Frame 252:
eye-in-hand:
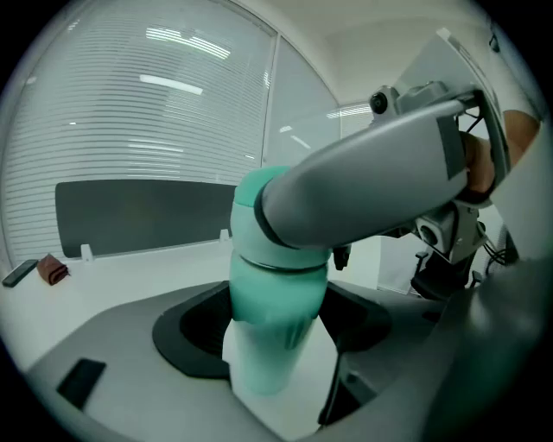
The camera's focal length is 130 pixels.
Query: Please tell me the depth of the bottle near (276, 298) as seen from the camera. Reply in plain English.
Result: It's about 5.8 centimeters away.
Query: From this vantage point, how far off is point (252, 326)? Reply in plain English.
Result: Point (252, 326) sits about 6.7 centimeters away.
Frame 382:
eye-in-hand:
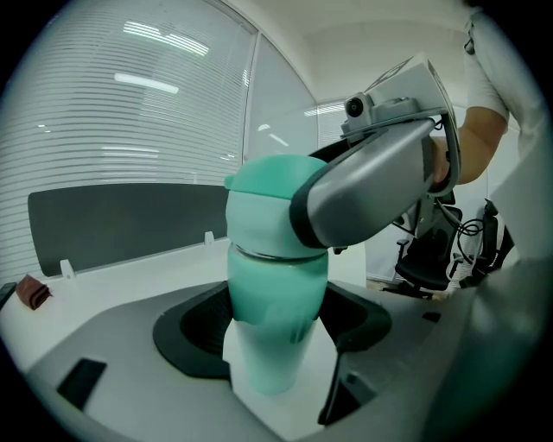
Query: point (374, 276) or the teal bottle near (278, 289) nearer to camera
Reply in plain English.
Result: The teal bottle near (278, 289), by the look of it.
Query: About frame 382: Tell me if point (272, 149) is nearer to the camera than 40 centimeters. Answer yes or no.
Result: no
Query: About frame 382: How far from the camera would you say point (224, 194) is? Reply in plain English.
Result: Depth: 57.2 centimeters.
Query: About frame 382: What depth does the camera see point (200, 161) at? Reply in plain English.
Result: 48.1 centimeters from the camera.
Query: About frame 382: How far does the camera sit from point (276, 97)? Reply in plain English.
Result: Roughly 78.7 centimeters from the viewpoint.
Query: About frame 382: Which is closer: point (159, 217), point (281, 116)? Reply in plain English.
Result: Point (159, 217) is closer.
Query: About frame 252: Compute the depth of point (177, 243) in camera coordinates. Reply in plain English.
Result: About 42.7 centimeters.
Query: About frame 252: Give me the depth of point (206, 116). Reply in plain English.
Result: That's 43.4 centimeters.
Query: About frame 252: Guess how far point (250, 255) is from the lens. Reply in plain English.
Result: About 6.0 centimeters from the camera.
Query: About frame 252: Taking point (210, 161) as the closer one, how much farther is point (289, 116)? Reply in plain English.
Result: Point (289, 116) is 27.3 centimeters farther back.
